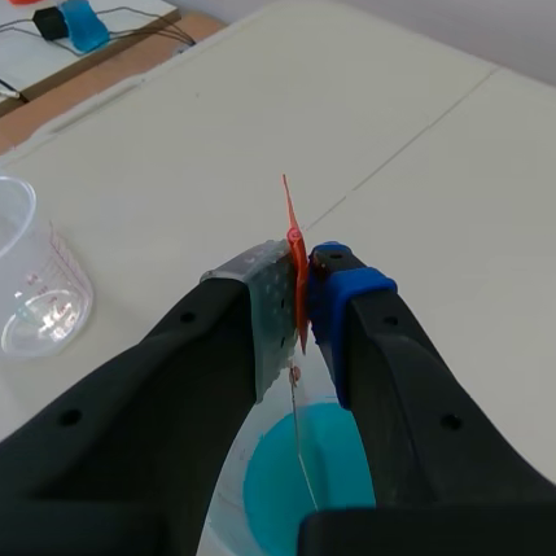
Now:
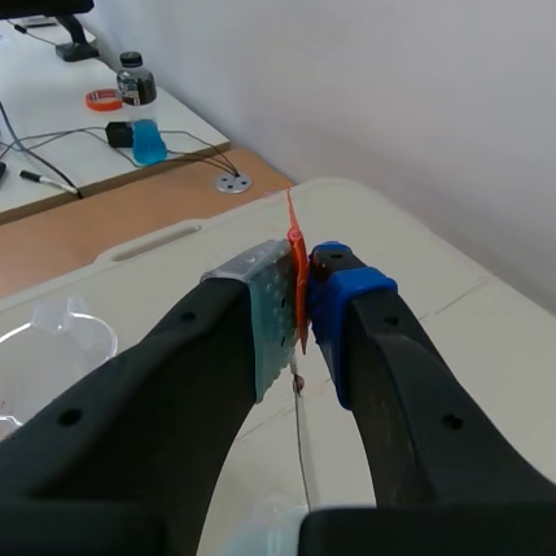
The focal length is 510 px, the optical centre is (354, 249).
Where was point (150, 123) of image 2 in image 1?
[81, 2]
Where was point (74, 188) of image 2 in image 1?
[15, 92]
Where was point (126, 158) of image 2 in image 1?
[65, 49]
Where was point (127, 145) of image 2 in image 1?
[63, 35]
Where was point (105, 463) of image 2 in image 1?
on the gripper
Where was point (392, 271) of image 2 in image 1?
[376, 84]
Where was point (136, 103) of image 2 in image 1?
out of view
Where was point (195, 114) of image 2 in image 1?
out of view
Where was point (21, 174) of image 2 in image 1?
out of view
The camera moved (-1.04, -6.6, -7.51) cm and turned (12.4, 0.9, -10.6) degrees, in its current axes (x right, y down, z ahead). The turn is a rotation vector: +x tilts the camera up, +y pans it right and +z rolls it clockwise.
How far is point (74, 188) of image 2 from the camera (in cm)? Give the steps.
In image 1: (15, 92)
Lens distortion: too large to triangulate
Depth by eye ≈ 97.2 cm
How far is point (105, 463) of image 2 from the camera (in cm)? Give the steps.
In image 1: it moves with the camera, so can't triangulate
Depth by eye ≈ 6.2 cm
